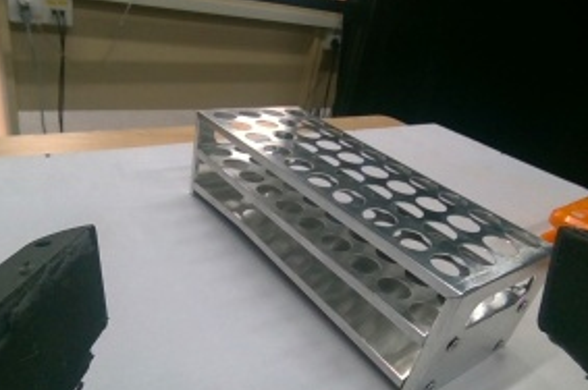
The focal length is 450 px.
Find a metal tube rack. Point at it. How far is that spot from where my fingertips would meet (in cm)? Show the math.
Where the fingertips would meet: pixel (314, 260), depth ≈ 11.2 cm
Metal tube rack: pixel (418, 270), depth ≈ 20.7 cm
Forward = object depth - fingertip depth = 20.7 - 11.2 = 9.5 cm
Right of the fingertips ≈ 5.7 cm
Down from the fingertips ≈ 1.1 cm
Straight-line distance = sqrt(forward^2 + right^2 + down^2) = sqrt(9.5^2 + 5.7^2 + 1.1^2) = 11.1 cm
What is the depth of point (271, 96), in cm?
191.2
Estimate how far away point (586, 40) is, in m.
1.033
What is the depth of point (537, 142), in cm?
117.0
